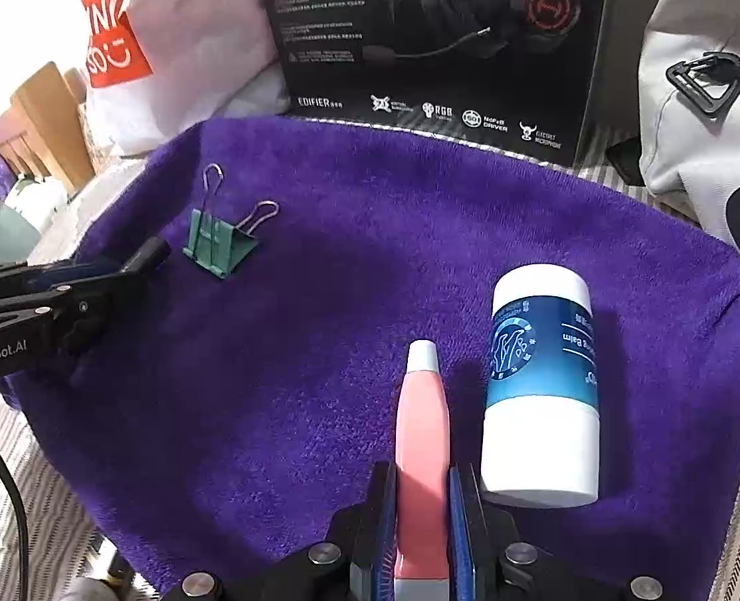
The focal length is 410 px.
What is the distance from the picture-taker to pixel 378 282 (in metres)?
0.177

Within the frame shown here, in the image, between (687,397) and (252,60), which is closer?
(687,397)

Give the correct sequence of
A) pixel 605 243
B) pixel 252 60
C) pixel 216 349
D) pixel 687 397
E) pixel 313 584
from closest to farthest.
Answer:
1. pixel 313 584
2. pixel 687 397
3. pixel 605 243
4. pixel 216 349
5. pixel 252 60

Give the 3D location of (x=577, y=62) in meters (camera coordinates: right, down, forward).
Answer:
(0.097, -0.127, 0.163)

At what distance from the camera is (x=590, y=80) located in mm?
167

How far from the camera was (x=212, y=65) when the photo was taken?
9.70 inches

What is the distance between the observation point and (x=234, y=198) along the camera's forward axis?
0.762ft

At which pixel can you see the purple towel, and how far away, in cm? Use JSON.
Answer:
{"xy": [315, 351], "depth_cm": 16.3}

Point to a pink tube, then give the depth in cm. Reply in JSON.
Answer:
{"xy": [423, 424], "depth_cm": 11.7}

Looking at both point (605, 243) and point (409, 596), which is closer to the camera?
point (409, 596)

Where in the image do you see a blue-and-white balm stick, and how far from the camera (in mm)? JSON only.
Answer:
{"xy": [541, 384], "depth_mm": 103}

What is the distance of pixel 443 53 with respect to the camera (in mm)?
201

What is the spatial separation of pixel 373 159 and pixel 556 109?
4.09 inches

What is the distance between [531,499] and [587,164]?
208 mm

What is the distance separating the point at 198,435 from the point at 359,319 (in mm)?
82

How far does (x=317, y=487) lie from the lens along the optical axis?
0.428 feet

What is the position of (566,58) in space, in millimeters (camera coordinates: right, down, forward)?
(92, -129, 165)

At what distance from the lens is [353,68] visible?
0.782ft

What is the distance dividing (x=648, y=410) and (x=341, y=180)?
18.1 centimetres

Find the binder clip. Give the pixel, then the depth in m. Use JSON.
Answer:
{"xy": [219, 245], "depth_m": 0.194}

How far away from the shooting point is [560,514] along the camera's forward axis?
10.9cm
